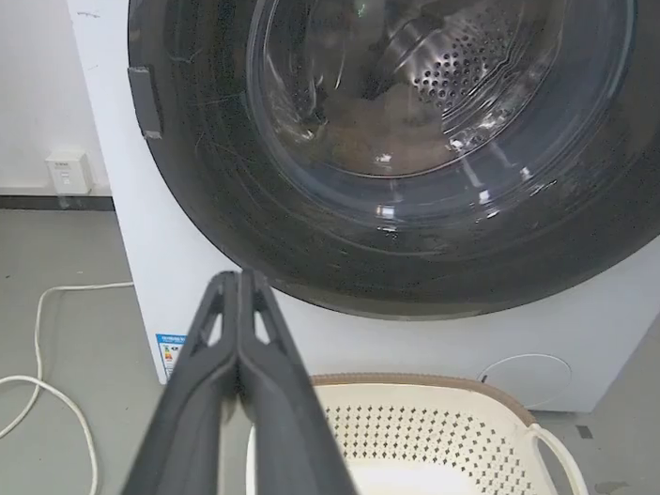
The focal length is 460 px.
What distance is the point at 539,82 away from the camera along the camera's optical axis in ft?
1.461

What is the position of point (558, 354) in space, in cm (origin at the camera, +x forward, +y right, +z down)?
(61.3, 27.7, 13.2)

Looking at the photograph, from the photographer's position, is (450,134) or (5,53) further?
(5,53)

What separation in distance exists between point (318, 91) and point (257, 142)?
0.077 m

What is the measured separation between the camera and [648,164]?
41.4 cm

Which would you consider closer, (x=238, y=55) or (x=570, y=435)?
(x=238, y=55)

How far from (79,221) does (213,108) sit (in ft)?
2.819

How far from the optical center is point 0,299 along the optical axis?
2.745ft

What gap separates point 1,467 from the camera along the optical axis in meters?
0.564

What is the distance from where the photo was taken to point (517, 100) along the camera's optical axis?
1.498 ft

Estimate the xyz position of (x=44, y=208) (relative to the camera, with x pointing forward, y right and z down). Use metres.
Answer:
(1.126, -0.763, -0.107)

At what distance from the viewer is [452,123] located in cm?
47.4

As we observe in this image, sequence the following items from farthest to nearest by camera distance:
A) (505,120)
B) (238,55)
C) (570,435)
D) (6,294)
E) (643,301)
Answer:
(6,294) > (570,435) > (643,301) > (505,120) > (238,55)

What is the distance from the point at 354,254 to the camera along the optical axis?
478 millimetres

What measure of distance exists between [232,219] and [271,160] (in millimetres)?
71

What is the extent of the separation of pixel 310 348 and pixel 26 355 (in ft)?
1.713

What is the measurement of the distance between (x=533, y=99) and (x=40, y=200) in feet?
3.799

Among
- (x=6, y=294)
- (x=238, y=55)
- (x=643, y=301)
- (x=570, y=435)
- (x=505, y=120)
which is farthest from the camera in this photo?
(x=6, y=294)

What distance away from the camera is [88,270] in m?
0.922

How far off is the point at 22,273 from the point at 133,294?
286 mm

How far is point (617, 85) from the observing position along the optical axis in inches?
15.86

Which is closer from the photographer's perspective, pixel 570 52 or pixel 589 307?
pixel 570 52

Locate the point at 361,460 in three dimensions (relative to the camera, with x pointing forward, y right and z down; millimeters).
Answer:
(612, 41, 281)
